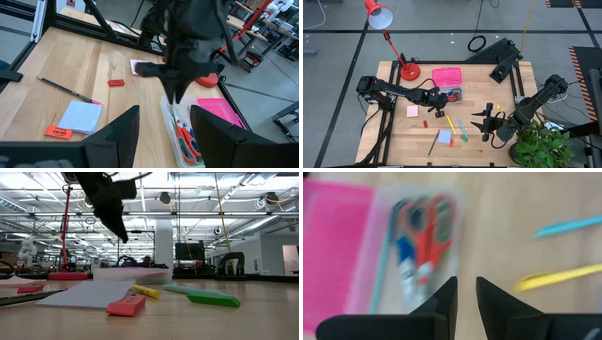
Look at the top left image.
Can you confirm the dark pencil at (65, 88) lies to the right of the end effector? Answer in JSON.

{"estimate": false}

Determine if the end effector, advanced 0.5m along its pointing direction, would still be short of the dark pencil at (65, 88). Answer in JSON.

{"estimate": false}

